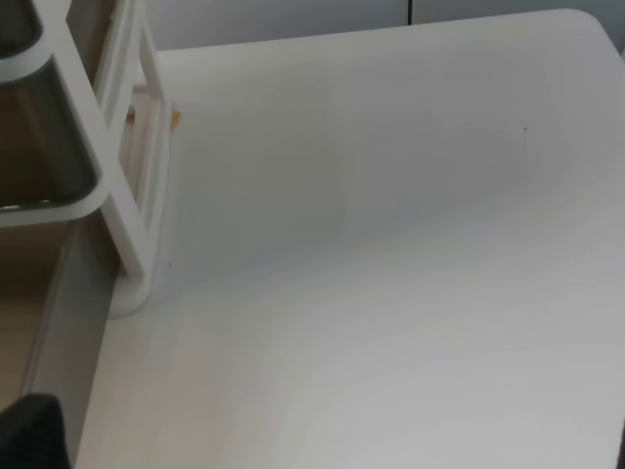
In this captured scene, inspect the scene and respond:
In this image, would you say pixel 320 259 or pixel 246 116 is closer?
pixel 320 259

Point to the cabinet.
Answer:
(127, 126)

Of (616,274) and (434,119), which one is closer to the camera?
(616,274)

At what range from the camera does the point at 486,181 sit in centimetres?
52.0

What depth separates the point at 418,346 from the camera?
430mm

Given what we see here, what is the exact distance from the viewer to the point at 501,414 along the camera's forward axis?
399 millimetres

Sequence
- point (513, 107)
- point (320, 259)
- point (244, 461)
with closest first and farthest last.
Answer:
1. point (244, 461)
2. point (320, 259)
3. point (513, 107)

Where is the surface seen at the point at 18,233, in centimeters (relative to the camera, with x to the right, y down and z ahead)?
(-19.8, 0.0, 48.6)

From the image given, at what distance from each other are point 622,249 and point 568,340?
0.282 feet

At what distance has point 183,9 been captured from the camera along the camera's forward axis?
76.7 cm

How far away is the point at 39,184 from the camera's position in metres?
0.376

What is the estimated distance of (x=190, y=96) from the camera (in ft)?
1.991

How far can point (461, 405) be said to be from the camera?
403 millimetres

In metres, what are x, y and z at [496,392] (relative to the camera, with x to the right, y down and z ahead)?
(0.105, 0.090, 0.408)

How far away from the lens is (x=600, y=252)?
18.53 inches

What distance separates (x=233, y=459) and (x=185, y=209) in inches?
7.73

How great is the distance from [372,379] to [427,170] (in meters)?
0.182

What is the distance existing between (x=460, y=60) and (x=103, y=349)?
38.6cm
